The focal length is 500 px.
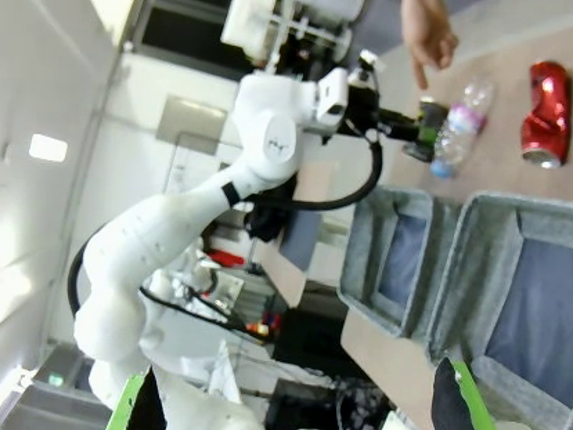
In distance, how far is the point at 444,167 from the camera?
2.604 feet

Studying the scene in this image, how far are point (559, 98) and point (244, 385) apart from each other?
2.401 meters

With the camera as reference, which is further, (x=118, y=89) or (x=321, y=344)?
(x=118, y=89)

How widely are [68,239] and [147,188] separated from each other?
932mm

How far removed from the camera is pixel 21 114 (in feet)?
10.247

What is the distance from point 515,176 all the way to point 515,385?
0.279m

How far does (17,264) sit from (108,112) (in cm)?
190.5

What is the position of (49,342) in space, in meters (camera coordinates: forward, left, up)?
(4.598, 2.366, -1.257)

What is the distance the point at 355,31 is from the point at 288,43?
686 mm

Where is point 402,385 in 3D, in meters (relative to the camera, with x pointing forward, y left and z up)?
(0.782, -0.190, -0.273)

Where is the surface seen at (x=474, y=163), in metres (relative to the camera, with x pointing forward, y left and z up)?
(0.758, -0.293, 0.082)

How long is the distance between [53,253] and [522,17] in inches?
160.09

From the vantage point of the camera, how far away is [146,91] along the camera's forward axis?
474.1 cm

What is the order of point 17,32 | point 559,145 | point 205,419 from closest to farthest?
point 559,145
point 205,419
point 17,32

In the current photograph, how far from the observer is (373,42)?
390.8 centimetres

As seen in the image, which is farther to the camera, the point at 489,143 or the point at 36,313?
the point at 36,313

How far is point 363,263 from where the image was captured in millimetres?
964

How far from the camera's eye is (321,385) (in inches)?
110.64

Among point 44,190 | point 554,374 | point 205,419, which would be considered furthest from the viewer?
point 44,190

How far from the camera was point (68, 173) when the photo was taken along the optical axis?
14.233 feet

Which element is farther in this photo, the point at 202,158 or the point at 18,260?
the point at 202,158

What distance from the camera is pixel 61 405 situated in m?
3.923

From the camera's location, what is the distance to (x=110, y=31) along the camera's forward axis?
430.3 cm
